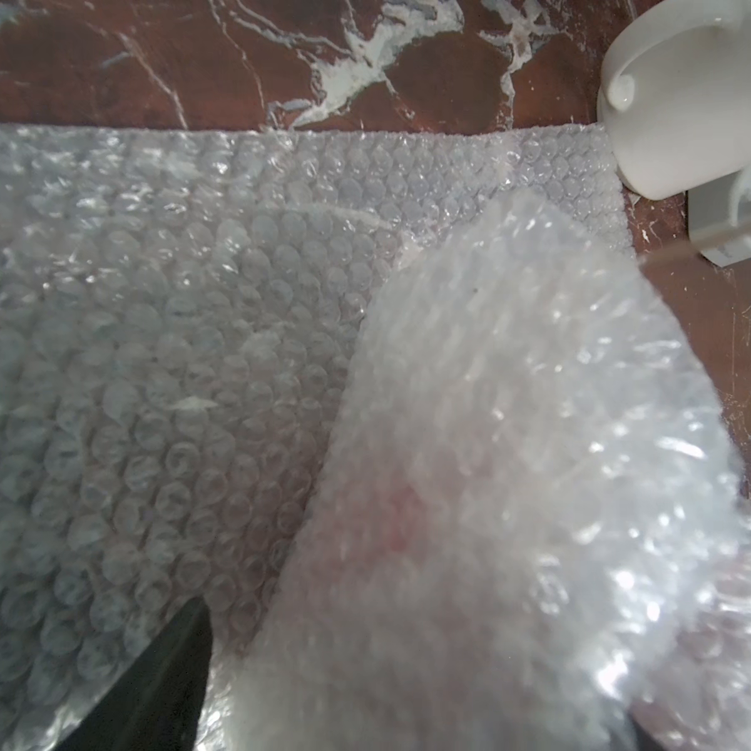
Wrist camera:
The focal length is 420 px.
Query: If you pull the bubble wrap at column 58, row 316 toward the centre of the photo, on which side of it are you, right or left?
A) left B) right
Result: B
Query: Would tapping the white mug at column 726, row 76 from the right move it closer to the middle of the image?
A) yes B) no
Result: A
